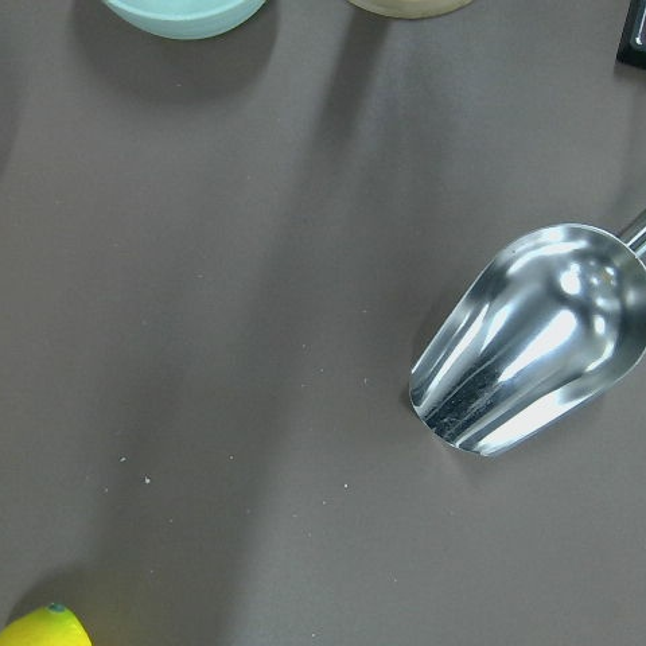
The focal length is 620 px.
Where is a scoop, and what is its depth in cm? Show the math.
Pixel: (552, 323)
Edges: (551, 226), (635, 364)
Apparent size = √((635 − 551)² + (364 − 226)²) = 162 px
Real size ≈ 9.1 cm
Depth = focal length × real size / apparent size = 620 × 9.1 / 162 = 34.8 cm
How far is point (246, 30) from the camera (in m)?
0.41
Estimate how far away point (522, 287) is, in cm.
35.7
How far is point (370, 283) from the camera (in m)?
0.39
